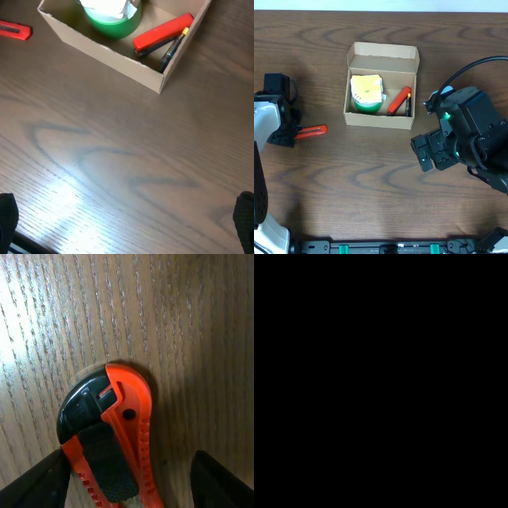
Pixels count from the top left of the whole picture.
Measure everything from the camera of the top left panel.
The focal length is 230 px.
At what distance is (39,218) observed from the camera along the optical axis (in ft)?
1.22

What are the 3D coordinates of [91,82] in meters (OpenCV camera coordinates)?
(-0.059, -0.074, 0.383)

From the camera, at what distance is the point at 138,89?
37.7 centimetres

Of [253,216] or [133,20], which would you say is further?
[133,20]

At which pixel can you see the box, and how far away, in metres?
[106,53], 0.310 metres

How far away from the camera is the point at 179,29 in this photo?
13.56 inches

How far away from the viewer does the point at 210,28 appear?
1.237 ft

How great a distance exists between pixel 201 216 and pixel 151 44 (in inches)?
10.78

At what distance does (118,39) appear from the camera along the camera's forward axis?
1.258 ft

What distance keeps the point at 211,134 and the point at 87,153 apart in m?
0.20

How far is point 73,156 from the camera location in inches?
14.80

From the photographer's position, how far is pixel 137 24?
1.237ft

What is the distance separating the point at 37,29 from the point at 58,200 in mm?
295

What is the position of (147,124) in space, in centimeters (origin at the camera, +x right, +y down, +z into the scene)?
(3.2, -0.4, 37.2)

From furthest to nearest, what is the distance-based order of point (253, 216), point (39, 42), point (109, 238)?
1. point (39, 42)
2. point (109, 238)
3. point (253, 216)

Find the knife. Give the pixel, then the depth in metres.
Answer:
(0, 29), 0.397 metres

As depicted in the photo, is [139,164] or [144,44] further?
[139,164]

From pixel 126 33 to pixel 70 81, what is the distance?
0.396 ft

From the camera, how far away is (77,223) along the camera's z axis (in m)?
0.37
